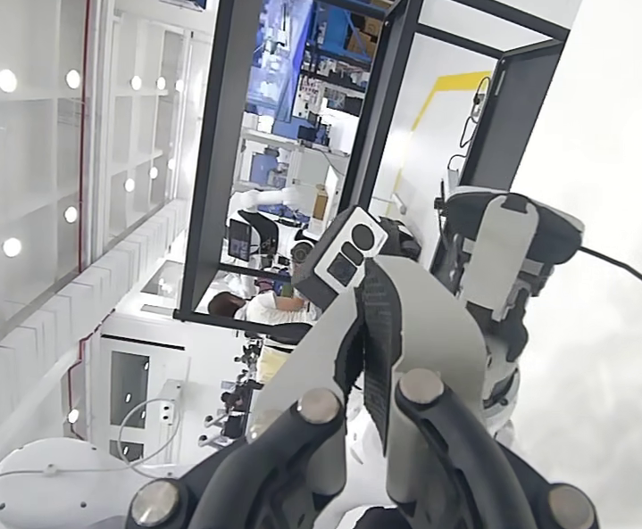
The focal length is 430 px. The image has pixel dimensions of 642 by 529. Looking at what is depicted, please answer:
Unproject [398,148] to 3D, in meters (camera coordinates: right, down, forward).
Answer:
(0.593, -0.910, 3.303)

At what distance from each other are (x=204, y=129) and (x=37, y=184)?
3.75 meters

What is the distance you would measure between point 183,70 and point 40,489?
17.351 ft

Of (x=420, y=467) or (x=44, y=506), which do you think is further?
(x=44, y=506)

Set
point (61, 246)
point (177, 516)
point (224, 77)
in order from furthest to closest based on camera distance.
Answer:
point (61, 246)
point (224, 77)
point (177, 516)

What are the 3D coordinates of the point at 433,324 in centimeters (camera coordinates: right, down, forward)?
(2.4, 1.3, 9.3)

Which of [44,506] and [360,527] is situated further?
[360,527]

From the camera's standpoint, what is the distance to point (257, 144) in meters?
3.32

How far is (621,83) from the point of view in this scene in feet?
1.23

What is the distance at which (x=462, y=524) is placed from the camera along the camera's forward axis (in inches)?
2.65

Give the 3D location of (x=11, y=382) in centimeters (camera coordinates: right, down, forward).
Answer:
(-228.6, 86.7, 344.9)

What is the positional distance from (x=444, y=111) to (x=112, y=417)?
177.81 inches

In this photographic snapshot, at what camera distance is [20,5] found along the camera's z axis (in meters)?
3.25

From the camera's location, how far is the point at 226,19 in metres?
0.75

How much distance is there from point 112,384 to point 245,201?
3.42m

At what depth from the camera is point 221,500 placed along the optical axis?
0.07 metres

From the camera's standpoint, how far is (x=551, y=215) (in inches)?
6.27

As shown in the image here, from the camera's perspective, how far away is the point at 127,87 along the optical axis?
15.292 ft

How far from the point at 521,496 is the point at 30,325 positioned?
169.14 inches

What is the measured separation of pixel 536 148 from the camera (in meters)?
0.51

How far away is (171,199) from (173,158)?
1.633 ft

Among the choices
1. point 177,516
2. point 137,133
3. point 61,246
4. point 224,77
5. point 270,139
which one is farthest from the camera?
point 137,133

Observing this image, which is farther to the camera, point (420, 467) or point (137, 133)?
point (137, 133)
